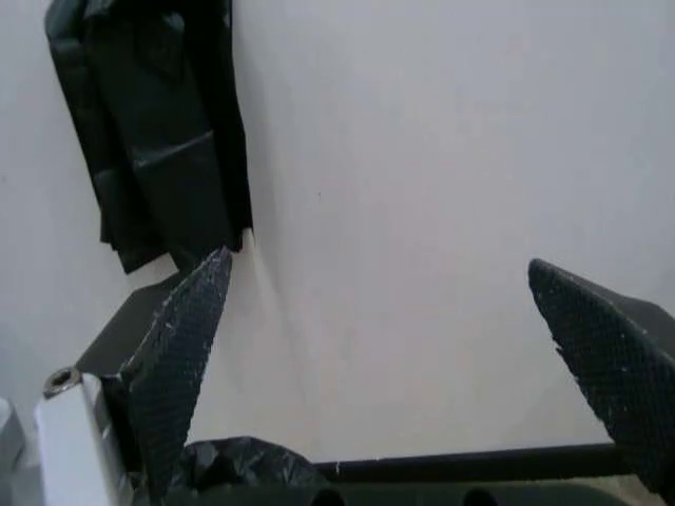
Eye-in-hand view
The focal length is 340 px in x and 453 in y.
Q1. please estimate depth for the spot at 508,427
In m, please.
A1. 0.623 m

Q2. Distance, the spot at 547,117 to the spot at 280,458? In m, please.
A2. 0.499 m

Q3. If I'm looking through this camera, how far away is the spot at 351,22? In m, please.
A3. 0.463 m

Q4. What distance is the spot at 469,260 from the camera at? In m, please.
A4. 0.545 m

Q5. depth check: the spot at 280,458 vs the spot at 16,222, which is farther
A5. The spot at 16,222

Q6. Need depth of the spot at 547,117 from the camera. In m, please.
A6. 0.485 m

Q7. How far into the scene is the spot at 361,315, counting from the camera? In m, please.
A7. 0.576 m

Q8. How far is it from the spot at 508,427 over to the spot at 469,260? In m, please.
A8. 0.266 m

